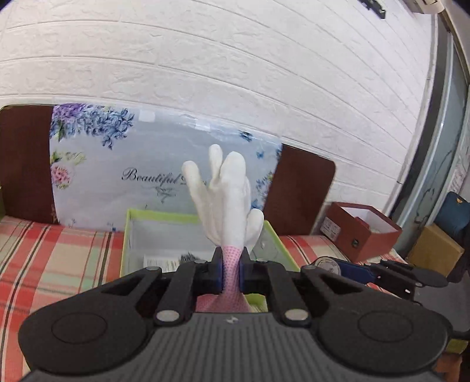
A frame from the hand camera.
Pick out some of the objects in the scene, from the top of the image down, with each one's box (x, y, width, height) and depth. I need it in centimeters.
floral white sheet: [50, 104, 232, 126]; 34.9 cm
red cardboard box: [320, 202, 82, 60]; 51.7 cm
green and white box: [120, 209, 179, 67]; 38.6 cm

